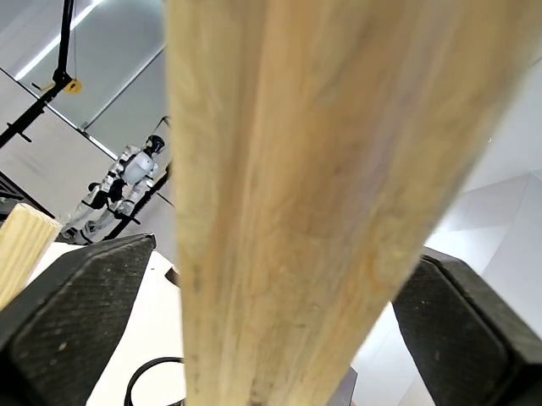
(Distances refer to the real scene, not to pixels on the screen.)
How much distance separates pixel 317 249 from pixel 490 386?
52 mm

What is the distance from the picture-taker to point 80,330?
6.8 centimetres

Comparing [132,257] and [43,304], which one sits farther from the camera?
[132,257]

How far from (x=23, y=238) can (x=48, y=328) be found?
0.217 m

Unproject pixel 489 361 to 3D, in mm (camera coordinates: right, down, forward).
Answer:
(52, 33, 61)

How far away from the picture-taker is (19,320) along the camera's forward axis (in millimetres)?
58

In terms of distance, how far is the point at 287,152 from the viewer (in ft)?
0.204

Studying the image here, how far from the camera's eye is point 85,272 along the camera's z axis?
2.62 inches

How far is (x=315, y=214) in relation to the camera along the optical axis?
0.063m

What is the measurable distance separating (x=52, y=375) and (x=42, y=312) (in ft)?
0.061

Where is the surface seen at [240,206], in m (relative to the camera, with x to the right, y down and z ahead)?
(-0.007, -0.004, 0.063)

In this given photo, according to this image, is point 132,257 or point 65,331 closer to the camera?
point 65,331

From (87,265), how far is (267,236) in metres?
0.048

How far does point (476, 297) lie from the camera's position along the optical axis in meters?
0.063

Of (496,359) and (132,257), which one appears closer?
(496,359)

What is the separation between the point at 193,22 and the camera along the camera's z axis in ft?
0.218

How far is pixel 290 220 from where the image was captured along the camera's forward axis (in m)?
0.063

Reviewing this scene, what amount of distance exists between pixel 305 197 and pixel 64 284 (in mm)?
62

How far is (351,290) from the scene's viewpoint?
0.073 metres

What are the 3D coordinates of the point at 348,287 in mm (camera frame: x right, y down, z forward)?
(22, 19, 72)

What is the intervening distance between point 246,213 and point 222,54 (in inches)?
1.59
